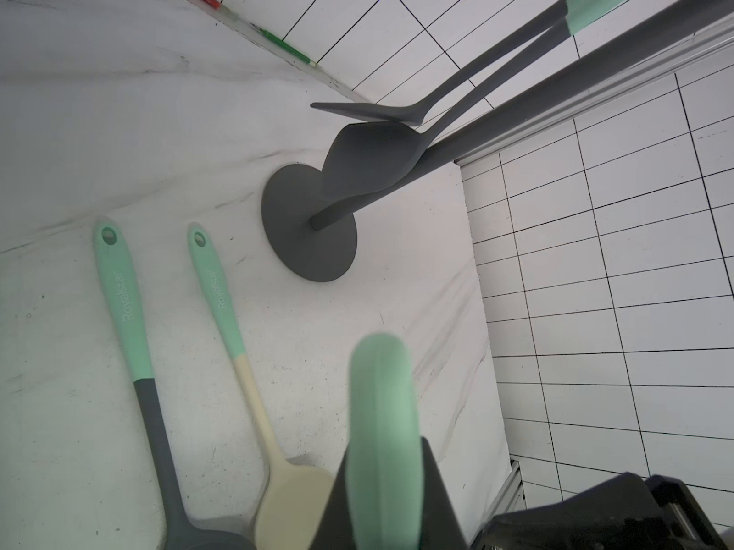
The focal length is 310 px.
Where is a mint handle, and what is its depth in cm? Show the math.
Position in the image: (117, 277)
Endpoints: (105, 219), (138, 379)
Span in the image = sqrt((138 - 105)^2 + (379 - 219)^2) = 163 px
True span ≈ 11.2 cm
Depth = focal length * true span / span in the image = 310 * 11.2 / 163 = 21.3 cm
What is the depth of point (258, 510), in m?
0.274
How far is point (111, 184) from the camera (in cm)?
23.5
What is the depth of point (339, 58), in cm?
46.4
